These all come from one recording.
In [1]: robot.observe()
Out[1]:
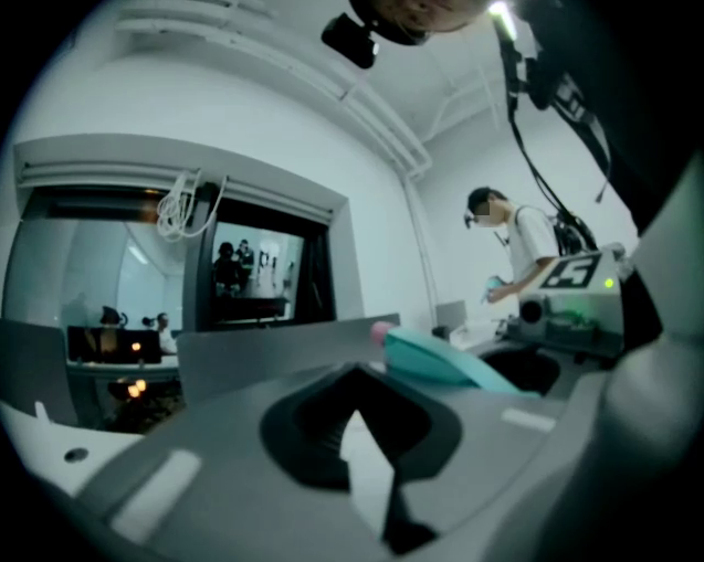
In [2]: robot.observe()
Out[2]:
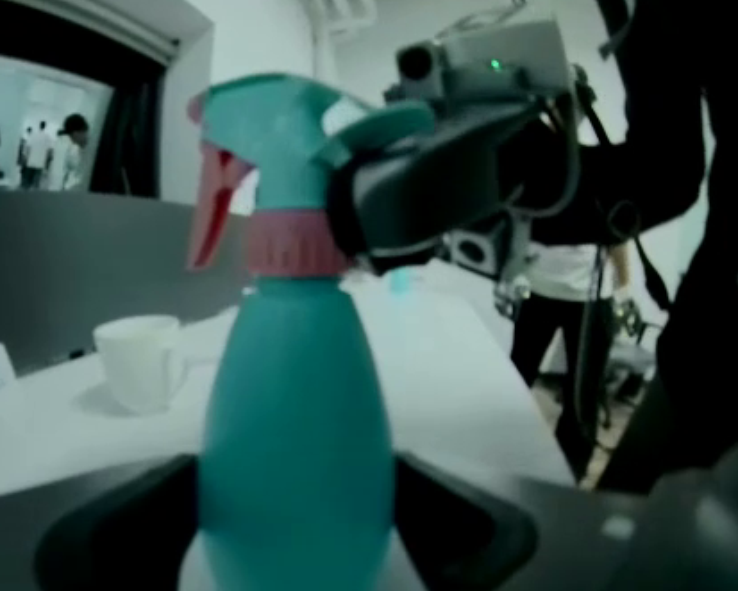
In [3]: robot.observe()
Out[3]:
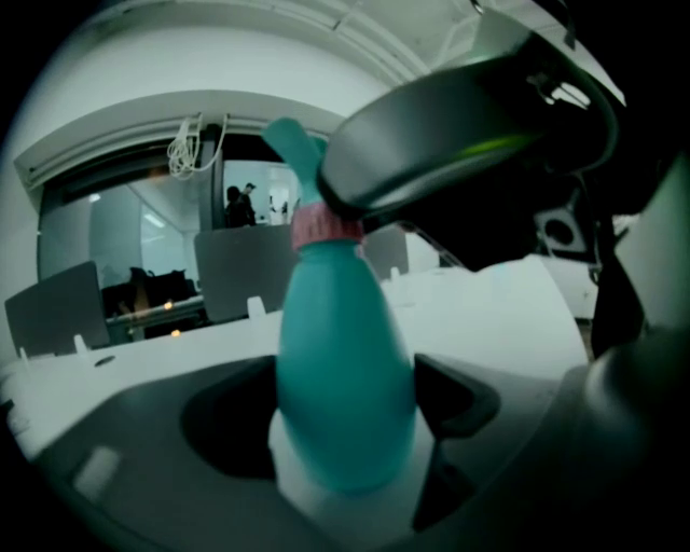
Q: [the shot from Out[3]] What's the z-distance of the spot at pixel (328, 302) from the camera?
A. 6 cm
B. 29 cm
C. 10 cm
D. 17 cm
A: A. 6 cm
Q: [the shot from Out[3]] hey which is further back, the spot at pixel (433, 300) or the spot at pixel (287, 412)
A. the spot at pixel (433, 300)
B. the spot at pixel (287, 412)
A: A. the spot at pixel (433, 300)
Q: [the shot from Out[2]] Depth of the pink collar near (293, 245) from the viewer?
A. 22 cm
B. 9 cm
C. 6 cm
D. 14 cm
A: C. 6 cm
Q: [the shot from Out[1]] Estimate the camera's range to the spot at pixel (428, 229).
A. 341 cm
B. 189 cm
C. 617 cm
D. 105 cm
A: B. 189 cm
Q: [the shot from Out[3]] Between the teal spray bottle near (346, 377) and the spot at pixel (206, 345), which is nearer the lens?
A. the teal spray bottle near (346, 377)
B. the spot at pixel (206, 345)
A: A. the teal spray bottle near (346, 377)
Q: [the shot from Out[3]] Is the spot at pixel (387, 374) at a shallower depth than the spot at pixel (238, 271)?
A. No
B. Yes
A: B. Yes
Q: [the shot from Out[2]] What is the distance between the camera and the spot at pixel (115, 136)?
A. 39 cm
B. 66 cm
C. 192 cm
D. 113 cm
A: B. 66 cm
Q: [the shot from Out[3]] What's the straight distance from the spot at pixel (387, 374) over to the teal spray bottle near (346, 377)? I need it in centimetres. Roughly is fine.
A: 2 cm
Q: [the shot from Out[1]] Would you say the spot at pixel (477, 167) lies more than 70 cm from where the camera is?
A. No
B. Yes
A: B. Yes
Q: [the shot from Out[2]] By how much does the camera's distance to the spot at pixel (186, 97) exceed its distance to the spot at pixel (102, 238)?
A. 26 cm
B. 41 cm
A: B. 41 cm
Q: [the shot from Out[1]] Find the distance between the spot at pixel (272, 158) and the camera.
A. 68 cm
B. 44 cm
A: A. 68 cm
